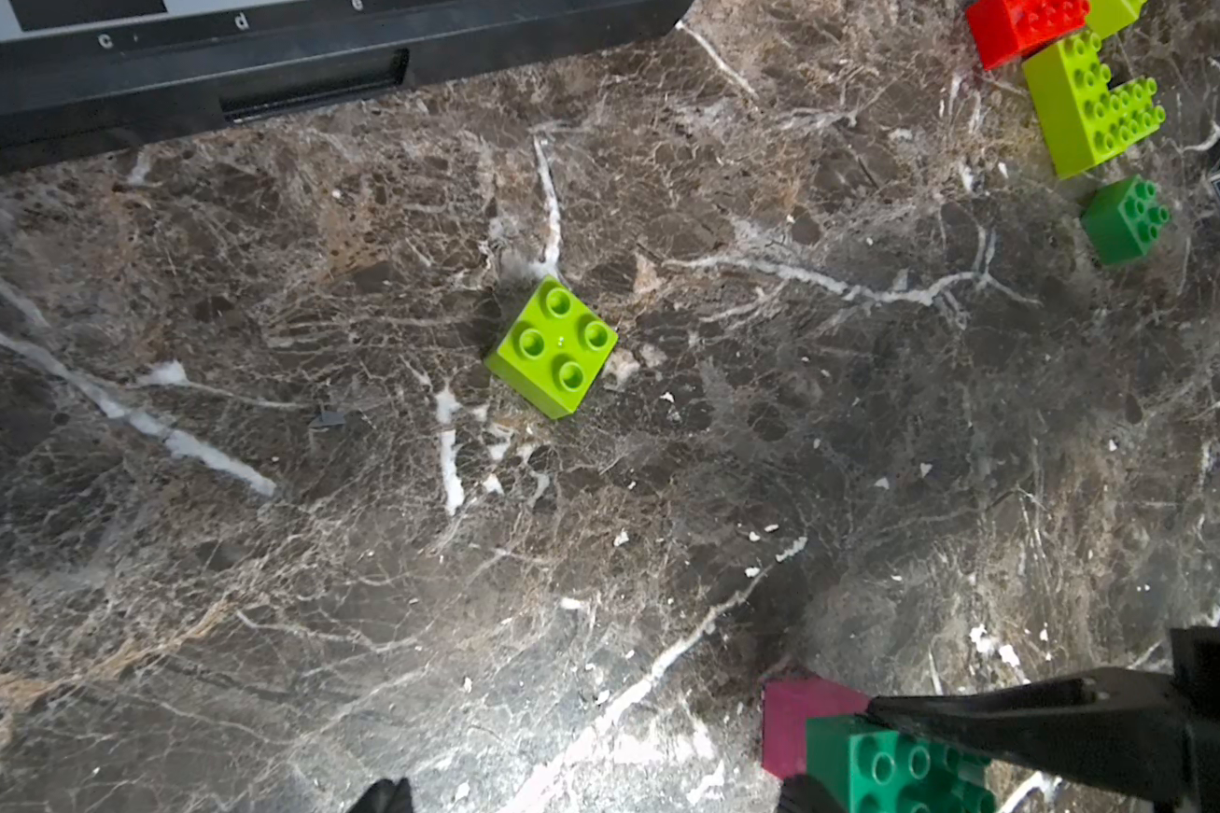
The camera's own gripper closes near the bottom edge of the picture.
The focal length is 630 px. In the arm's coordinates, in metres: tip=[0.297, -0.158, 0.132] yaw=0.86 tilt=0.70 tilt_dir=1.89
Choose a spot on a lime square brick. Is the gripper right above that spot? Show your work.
Lime square brick: pixel (558, 342)
Where the gripper would land: (439, 658)
Gap right in the image ≈ 0.032 m
Gap up in the image ≈ 0.095 m
Image right, in the arm's axes = (cos(yaw), sin(yaw)) = (cos(0.86), sin(0.86)) = (0.652, 0.758)
Image up, in the arm's axes = (-sin(yaw), cos(yaw)) = (-0.758, 0.652)
Move = gap right · image right + gap up · image up = 0.032 · (0.652, 0.758) + 0.095 · (-0.758, 0.652) = (-0.051, 0.086) m
New position = tip + move = (0.297, -0.158) + (-0.051, 0.086) = (0.246, -0.072) m
Length of the move = √((-0.051)² + 0.086²) = 0.100 m
Lined up (within 0.02 m)? 0.100 ≥ 0.02, so no
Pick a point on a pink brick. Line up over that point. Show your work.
Pink brick: pixel (795, 700)
Where the gripper would land: (439, 658)
Gap right in the image ≈ 0.132 m
Gap up in the image ≈ -0.023 m
Image right, in the arm's axes = (cos(yaw), sin(yaw)) = (cos(0.86), sin(0.86)) = (0.652, 0.758)
Image up, in the arm's axes = (-sin(yaw), cos(yaw)) = (-0.758, 0.652)
Move = gap right · image right + gap up · image up = 0.132 · (0.652, 0.758) + (-0.023) · (-0.758, 0.652) = (0.103, 0.085) m
New position = tip + move = (0.297, -0.158) + (0.103, 0.085) = (0.400, -0.073) m
Length of the move = √(0.103² + 0.085²) = 0.134 m
Lined up to begin with (within 0.02 m)? 0.134 ≥ 0.02, so no
